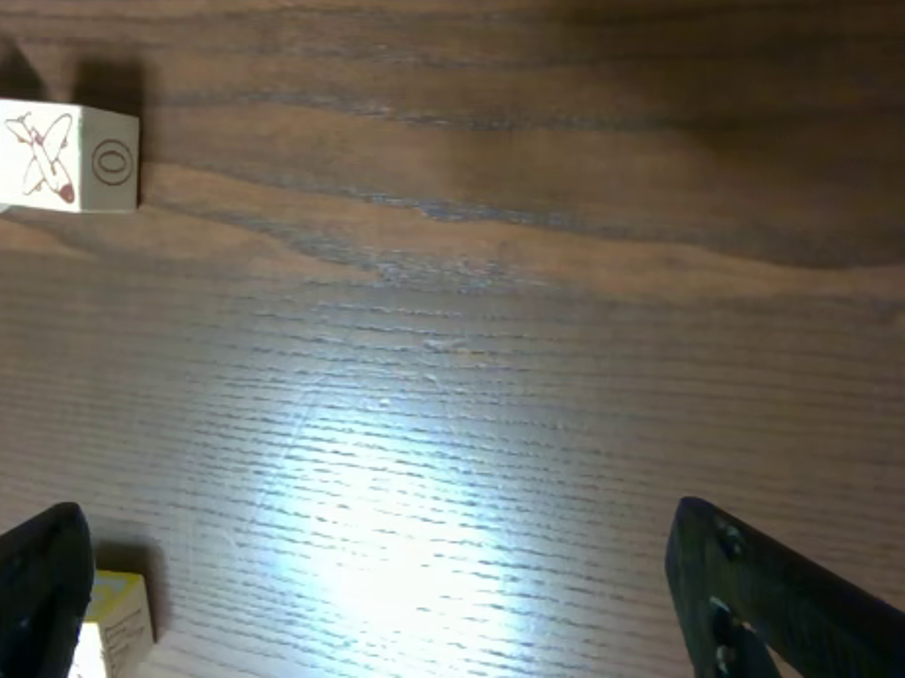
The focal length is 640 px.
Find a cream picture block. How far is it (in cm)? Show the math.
Location: (67, 141)
Endpoints: (62, 209), (70, 104)
Apparent size = √((70 − 62)² + (209 − 104)²) = 105 px
Actual size ≈ 3.0 cm
Depth = focal length × actual size ÷ apparent size = 640 × 3.0 ÷ 105 = 18.3 cm
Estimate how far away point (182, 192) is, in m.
0.206
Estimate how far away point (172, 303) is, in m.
0.214
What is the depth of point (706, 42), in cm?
16.2
